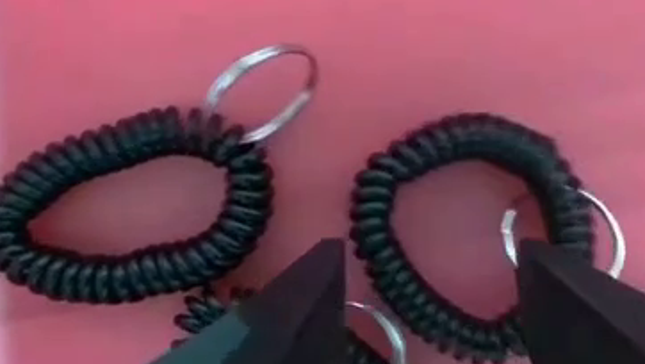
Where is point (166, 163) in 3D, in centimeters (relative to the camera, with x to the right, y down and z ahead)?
(-3.2, -0.4, 12.6)

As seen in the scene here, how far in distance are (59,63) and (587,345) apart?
0.380 feet

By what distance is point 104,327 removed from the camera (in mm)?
131

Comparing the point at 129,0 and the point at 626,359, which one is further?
the point at 129,0

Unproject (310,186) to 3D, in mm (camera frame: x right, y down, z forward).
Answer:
(-2, 1, 127)

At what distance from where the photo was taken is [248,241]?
122 millimetres

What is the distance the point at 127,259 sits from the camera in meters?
0.123

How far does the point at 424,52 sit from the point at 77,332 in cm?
9.7

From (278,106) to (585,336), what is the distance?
0.077m

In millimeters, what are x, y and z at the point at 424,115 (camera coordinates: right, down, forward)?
(22, -15, 124)

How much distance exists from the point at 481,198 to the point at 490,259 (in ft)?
0.045

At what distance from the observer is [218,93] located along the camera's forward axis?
0.412 feet

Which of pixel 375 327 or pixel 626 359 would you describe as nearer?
pixel 626 359

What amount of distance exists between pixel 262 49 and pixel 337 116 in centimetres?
2.2

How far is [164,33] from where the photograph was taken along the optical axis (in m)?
0.127

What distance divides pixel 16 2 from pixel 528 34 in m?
0.110

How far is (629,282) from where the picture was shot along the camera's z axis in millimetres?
123

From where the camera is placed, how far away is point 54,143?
0.123 m

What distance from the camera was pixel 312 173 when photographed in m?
0.126

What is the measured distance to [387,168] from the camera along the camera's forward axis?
0.118m
